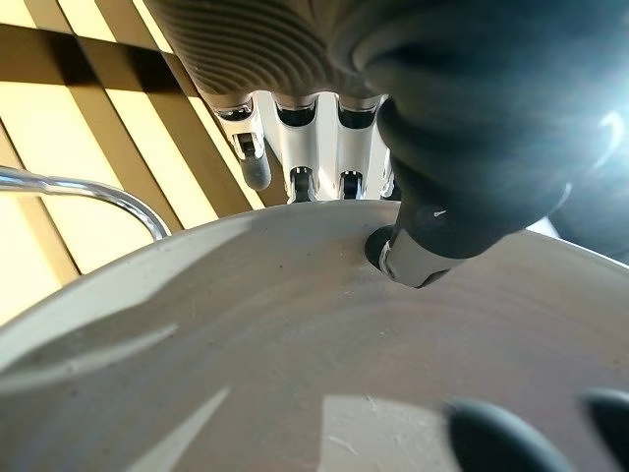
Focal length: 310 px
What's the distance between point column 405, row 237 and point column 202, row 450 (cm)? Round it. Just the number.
9
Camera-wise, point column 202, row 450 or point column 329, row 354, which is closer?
point column 202, row 450
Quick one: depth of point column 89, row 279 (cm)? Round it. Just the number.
8
